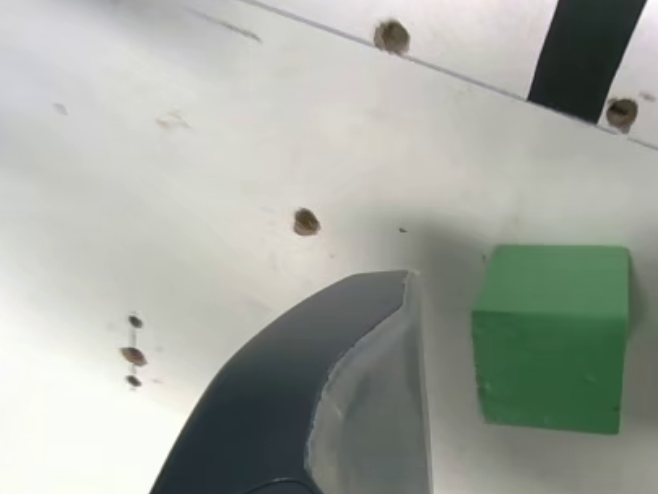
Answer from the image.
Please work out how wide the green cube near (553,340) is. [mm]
approximately 40 mm
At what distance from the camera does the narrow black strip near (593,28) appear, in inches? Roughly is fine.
approximately 6 in
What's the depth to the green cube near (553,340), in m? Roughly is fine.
approximately 0.16 m
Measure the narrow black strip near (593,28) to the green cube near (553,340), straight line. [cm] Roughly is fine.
approximately 8 cm
